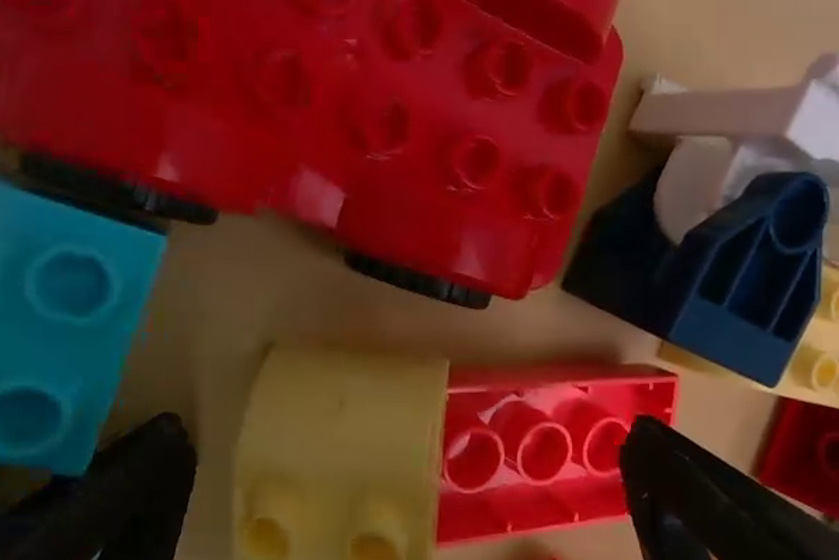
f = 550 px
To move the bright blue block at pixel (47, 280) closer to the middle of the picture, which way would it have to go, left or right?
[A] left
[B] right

[B] right

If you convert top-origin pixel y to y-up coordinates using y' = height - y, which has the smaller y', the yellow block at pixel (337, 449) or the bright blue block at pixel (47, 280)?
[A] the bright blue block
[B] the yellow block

[B] the yellow block

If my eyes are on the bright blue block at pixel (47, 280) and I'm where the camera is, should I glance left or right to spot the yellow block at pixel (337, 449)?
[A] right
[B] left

[A] right

